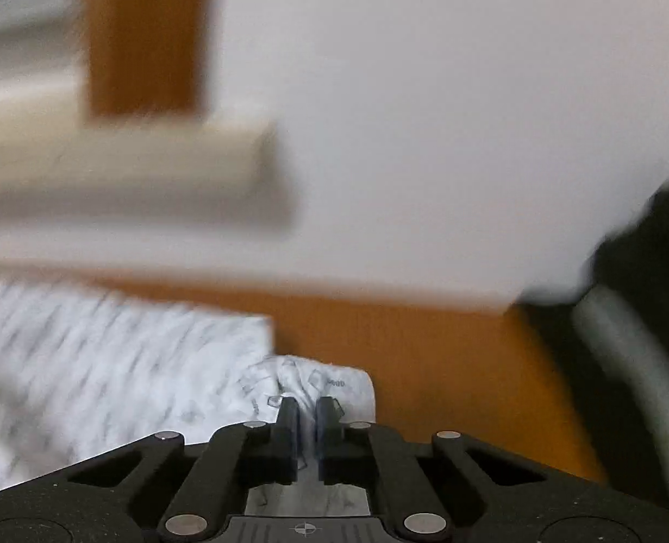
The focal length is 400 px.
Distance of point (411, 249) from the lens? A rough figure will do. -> about 299 mm
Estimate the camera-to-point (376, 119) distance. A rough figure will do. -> about 240 mm
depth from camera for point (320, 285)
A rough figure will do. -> about 306 mm
